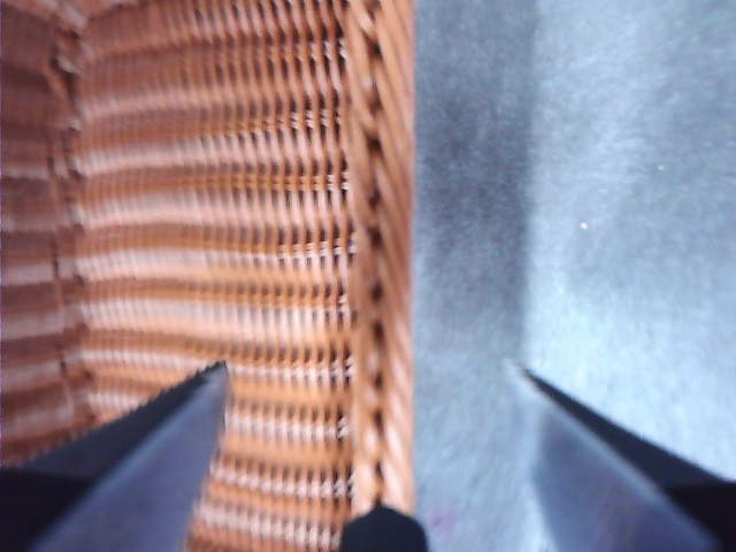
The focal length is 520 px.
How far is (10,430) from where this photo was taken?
0.212 meters

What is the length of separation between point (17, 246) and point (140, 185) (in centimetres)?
5.4

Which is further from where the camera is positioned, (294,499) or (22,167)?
(22,167)

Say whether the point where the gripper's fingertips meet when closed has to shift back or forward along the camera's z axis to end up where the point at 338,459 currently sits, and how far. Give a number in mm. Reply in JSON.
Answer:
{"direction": "back", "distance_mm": 38}

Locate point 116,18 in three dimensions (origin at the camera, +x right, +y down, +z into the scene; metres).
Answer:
(-0.101, -0.099, 0.202)

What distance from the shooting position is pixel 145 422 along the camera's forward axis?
7.4 cm

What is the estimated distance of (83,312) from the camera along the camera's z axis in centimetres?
23.0

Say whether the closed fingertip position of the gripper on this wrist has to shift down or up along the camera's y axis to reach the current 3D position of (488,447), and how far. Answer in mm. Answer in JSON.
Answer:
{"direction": "down", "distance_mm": 36}

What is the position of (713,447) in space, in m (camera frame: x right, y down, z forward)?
(0.104, 0.054, 0.161)

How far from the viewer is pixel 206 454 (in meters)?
0.092

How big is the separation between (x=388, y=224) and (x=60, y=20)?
168 millimetres

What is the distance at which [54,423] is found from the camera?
8.84 inches

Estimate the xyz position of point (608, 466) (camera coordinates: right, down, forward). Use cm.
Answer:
(3.1, 2.6, 7.0)

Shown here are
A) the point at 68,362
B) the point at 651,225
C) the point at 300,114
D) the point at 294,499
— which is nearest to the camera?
the point at 294,499

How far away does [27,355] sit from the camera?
0.214 meters

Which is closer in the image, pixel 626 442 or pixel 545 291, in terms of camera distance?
pixel 626 442

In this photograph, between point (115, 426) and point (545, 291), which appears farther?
point (545, 291)

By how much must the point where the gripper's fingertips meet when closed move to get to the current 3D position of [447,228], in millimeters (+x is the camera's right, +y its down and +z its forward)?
(25, -42, 45)

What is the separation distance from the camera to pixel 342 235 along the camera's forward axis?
184mm

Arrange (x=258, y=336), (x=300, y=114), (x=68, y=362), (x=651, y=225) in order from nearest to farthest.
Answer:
(x=651, y=225)
(x=300, y=114)
(x=258, y=336)
(x=68, y=362)

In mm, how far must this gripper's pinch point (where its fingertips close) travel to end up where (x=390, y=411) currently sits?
21

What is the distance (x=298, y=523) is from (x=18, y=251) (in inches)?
7.87

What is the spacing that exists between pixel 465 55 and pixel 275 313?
0.114m

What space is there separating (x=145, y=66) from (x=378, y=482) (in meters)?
0.176

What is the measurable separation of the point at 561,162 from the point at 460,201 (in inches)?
1.33

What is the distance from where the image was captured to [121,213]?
0.217 meters

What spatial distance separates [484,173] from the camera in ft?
0.565
